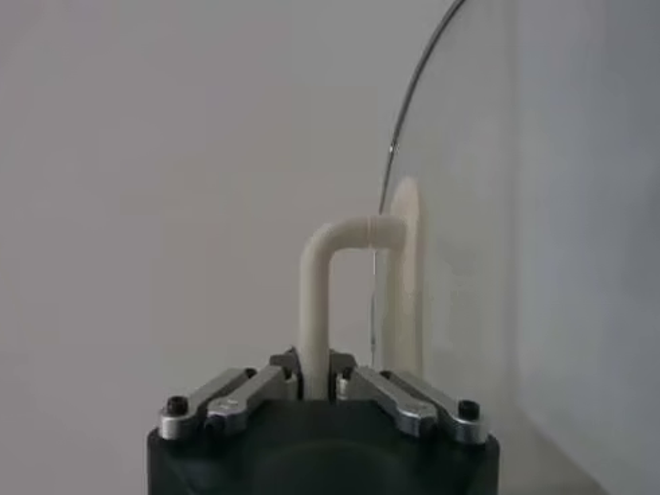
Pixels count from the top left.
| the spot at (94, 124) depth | 52.9 centimetres. |
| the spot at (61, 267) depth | 54.1 centimetres. |
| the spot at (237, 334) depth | 56.1 centimetres. |
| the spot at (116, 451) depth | 56.6 centimetres. |
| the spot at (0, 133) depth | 52.3 centimetres. |
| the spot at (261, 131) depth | 54.2 centimetres. |
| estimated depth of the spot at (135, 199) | 54.0 centimetres. |
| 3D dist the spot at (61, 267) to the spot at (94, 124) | 18.7 centimetres. |
